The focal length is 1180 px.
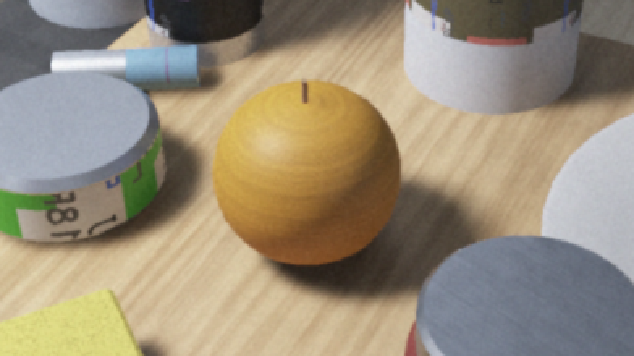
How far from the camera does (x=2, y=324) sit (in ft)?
1.431

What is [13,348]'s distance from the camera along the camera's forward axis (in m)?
0.427

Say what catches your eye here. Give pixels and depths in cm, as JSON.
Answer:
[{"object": "battery", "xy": [138, 65], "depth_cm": 58.2}]

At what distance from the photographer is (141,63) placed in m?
0.582

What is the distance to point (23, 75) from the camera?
2.000 feet

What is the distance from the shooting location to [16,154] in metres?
0.502

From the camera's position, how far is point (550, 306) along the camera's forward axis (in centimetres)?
33.0

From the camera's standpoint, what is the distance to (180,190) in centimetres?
53.6
